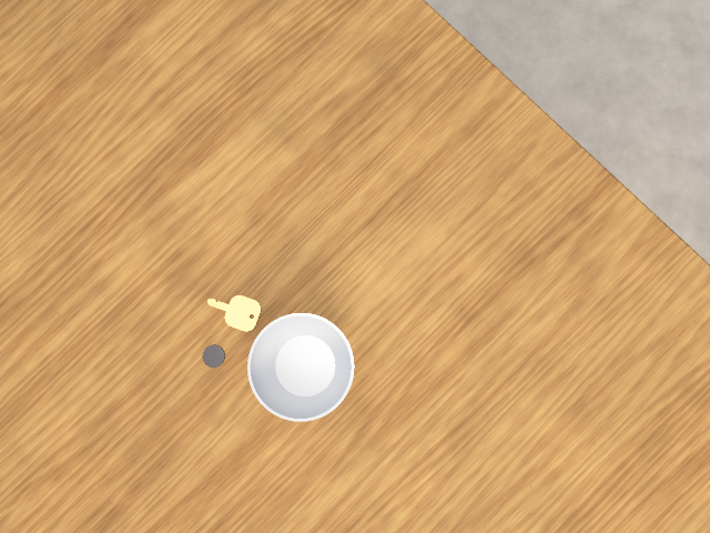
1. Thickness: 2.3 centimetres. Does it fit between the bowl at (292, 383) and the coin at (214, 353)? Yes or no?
Yes
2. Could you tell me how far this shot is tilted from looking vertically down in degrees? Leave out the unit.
8
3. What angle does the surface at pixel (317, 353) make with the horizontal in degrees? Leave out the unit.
0
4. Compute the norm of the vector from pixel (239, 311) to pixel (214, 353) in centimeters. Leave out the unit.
4.1
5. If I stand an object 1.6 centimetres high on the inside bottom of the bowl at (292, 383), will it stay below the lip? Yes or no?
Yes
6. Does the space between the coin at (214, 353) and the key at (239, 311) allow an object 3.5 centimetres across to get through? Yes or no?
No
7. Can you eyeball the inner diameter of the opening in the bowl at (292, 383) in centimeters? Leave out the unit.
8.2
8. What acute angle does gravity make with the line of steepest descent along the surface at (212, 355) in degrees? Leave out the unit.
90
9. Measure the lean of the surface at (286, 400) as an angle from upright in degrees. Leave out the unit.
43
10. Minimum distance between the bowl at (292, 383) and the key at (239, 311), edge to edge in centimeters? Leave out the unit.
2.2
